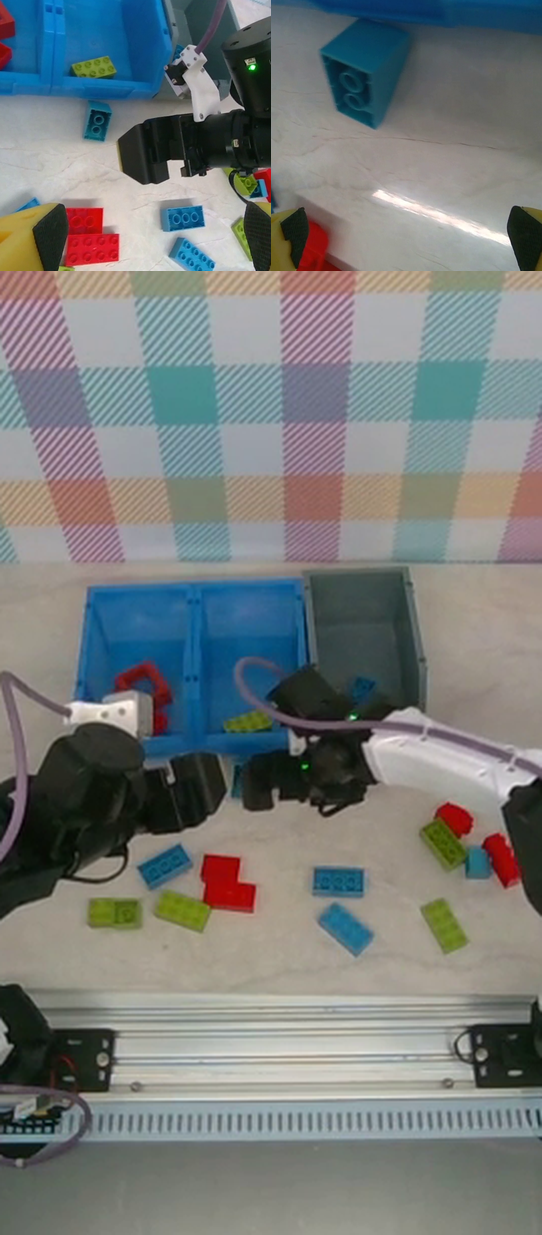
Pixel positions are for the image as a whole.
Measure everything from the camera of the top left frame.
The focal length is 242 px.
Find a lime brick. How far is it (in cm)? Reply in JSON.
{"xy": [94, 67], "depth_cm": 37.3}
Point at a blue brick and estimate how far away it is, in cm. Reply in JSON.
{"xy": [185, 217], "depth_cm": 36.0}
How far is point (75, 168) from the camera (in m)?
0.330
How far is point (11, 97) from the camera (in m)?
0.324
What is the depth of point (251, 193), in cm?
42.5
